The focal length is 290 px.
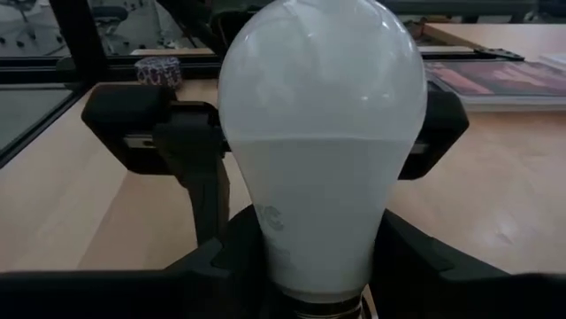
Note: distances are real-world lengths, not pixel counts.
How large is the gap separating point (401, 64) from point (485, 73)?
1.572 ft

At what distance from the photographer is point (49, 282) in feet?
0.118

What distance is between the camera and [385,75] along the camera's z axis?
63 mm

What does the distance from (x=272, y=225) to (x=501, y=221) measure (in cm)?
22.8

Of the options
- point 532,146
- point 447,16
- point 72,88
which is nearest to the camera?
point 532,146

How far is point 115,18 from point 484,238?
11.591ft

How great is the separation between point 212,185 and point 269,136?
73 millimetres

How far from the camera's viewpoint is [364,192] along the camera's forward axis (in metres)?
0.073

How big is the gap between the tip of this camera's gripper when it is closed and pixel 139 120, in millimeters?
94

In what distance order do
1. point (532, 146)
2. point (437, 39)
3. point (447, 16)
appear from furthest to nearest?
point (447, 16) → point (437, 39) → point (532, 146)

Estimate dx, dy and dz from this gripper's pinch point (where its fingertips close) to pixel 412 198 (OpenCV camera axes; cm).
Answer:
(9.8, 1.4, 13.4)

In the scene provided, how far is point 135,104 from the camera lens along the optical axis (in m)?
0.138

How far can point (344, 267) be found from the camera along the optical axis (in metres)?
0.082

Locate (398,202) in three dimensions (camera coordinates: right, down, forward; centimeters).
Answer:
(9.6, 3.5, 24.0)

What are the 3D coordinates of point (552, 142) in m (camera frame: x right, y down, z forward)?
(0.304, -0.021, 0.323)

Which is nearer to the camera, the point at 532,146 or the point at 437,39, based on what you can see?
the point at 532,146

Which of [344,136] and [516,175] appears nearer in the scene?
[344,136]

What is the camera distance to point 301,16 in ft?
0.209

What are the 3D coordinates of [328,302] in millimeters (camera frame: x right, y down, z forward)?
(14, 43, 87)

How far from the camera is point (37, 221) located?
21.2 centimetres

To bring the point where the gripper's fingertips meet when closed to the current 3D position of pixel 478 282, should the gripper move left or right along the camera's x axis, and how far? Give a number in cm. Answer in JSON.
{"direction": "right", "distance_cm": 2.1}

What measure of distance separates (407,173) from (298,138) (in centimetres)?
12.9

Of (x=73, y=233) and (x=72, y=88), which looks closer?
(x=73, y=233)

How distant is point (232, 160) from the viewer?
0.931ft

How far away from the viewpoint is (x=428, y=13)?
2.155m

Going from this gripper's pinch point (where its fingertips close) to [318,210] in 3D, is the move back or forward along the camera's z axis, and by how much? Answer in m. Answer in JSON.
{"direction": "back", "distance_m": 0.036}
